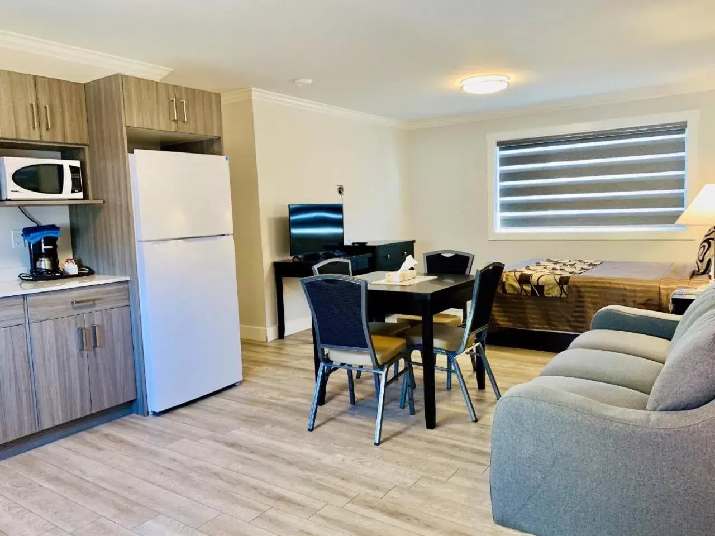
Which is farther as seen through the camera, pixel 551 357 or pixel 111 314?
pixel 551 357

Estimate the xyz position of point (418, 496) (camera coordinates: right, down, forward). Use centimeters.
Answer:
(27, 99, 231)

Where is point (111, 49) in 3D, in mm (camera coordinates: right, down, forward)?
(-1685, -1497, 3654)

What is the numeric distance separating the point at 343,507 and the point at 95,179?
260 centimetres

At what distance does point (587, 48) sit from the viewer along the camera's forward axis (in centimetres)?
406

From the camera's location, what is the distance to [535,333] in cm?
449

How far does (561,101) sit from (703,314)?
470 cm

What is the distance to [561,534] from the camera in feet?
5.68

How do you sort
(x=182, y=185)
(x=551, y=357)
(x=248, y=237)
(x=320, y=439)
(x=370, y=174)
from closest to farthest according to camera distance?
(x=320, y=439) → (x=182, y=185) → (x=551, y=357) → (x=248, y=237) → (x=370, y=174)

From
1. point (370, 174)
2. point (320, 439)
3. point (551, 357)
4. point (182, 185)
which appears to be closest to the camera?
point (320, 439)

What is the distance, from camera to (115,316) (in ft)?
11.0

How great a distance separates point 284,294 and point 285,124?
171cm

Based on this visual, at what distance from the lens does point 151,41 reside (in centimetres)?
351

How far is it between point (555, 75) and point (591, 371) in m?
3.48

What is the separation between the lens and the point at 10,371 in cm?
285

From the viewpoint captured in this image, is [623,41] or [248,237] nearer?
[623,41]

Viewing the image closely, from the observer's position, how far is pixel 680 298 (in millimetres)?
3152

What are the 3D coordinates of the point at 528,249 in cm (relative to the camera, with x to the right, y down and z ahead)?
(213, -23, 665)

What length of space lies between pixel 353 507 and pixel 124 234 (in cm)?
220

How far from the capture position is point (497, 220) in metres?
6.89

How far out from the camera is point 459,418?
10.3 feet

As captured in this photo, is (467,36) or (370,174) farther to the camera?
(370,174)

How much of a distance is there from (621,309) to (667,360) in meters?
1.43
